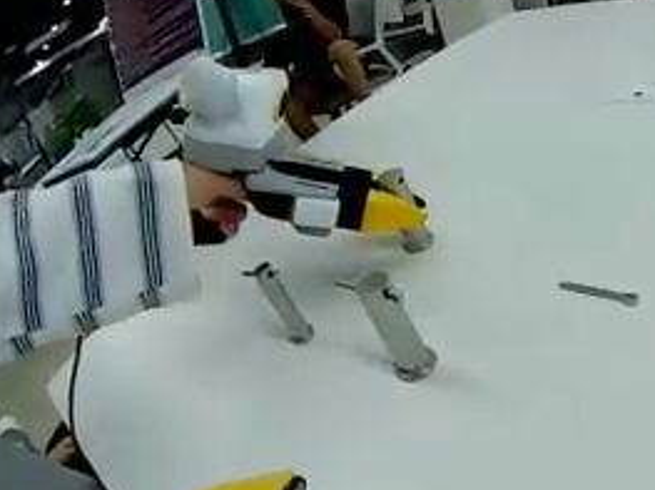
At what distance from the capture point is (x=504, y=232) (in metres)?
0.372

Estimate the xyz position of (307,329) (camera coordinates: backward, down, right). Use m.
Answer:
(-0.375, 0.059, -0.016)

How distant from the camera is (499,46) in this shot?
0.860 meters

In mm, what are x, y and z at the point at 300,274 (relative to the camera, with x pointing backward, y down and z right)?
(-458, 25, -24)

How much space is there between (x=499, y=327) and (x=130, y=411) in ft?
1.027

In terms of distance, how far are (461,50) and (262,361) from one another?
76.0 cm

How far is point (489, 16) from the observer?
323.6 cm

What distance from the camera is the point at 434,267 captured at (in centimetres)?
37.5

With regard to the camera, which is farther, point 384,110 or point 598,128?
point 384,110

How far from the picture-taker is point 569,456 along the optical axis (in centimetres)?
20.4

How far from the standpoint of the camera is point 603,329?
252mm

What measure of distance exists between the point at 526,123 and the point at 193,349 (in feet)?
1.317

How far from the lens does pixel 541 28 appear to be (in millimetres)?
870

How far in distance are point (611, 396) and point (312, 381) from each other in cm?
18.6

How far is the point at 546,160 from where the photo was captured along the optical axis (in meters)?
0.434

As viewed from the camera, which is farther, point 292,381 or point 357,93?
point 357,93

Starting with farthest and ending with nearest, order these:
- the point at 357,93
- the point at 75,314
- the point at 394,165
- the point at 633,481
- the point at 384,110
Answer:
the point at 357,93, the point at 384,110, the point at 394,165, the point at 75,314, the point at 633,481

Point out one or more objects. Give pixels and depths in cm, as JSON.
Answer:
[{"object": "pins", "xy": [389, 327], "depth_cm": 27.9}]
